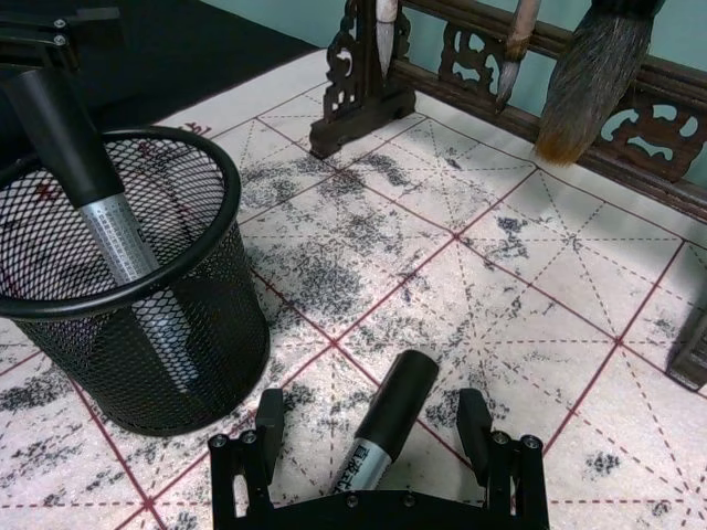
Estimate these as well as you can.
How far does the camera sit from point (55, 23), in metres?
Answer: 0.201 metres
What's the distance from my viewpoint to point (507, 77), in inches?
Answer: 8.9 inches
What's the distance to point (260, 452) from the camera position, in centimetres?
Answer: 13.5 centimetres
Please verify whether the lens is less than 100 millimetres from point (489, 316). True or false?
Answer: false
